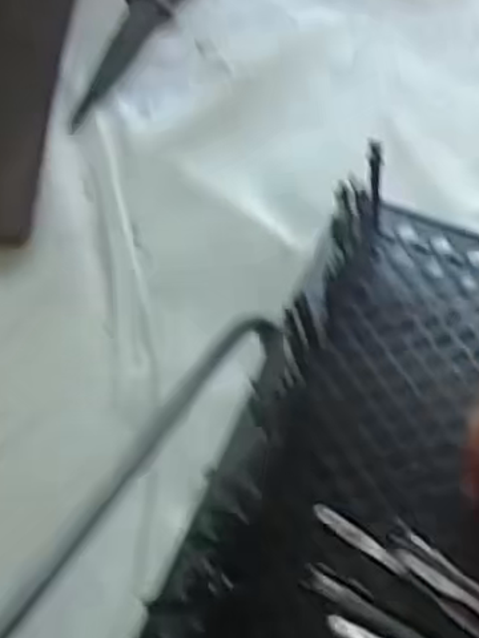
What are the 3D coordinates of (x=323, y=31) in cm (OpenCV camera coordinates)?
(5.4, -18.5, 56.0)

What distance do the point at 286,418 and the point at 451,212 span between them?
187mm

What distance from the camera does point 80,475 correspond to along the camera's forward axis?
1.611 feet

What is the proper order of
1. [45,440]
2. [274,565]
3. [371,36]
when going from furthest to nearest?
1. [371,36]
2. [45,440]
3. [274,565]

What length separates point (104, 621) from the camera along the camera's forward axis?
1.540 feet

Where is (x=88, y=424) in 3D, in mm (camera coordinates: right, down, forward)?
(-80, 55, 499)

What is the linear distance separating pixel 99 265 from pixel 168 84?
0.126 meters

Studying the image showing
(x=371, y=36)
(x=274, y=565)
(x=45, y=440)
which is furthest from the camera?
(x=371, y=36)

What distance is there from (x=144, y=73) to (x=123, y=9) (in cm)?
5.1

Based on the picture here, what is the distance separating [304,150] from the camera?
1.740 ft

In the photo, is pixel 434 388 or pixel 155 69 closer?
pixel 434 388

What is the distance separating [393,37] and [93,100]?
0.193 m

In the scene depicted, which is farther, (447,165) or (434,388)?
(447,165)

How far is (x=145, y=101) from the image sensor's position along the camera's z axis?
1.828 feet

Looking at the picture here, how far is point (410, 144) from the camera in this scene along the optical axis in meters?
0.530

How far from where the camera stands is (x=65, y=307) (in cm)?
51.8

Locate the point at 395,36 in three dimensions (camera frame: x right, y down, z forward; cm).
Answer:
(9.9, -17.9, 55.1)

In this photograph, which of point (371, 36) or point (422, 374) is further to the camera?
point (371, 36)

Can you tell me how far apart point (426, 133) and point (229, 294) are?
156mm

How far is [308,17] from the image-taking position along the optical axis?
566 mm

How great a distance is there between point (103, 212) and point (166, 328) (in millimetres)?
83

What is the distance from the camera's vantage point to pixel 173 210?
52.8 cm

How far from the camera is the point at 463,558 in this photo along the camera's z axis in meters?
0.370
